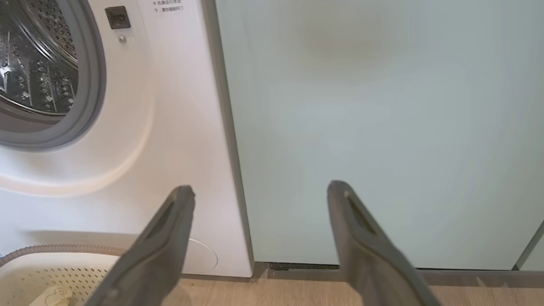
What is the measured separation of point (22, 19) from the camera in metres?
0.49

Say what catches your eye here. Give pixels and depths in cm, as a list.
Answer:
- grey door seal (87, 72): 37.9 cm
- mint-green cabinet panel (403, 79): 33.8 cm

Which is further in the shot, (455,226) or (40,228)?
(40,228)

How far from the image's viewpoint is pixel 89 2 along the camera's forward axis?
33.0cm

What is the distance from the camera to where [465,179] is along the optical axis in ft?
1.36

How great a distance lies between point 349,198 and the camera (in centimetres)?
9.5

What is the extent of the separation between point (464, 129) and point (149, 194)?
1.390 ft

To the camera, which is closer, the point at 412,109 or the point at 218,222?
the point at 412,109

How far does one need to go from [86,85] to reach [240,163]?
215 millimetres

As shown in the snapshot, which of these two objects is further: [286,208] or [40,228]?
[40,228]

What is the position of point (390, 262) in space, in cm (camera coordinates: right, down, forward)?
(2.8, 2.6, 7.6)

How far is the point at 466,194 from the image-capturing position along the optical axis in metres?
0.43

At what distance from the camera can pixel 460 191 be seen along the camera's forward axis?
42.9 cm

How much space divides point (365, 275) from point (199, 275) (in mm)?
619

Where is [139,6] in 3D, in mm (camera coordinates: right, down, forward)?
(-129, -143, 310)

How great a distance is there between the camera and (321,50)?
12.79 inches

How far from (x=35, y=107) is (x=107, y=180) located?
0.18m

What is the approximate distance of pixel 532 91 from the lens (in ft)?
1.10
